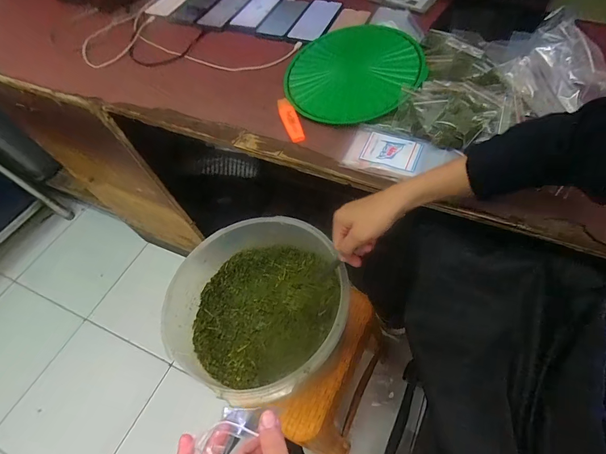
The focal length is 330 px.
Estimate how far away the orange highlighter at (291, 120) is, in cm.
56.6
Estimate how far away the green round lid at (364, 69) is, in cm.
59.9
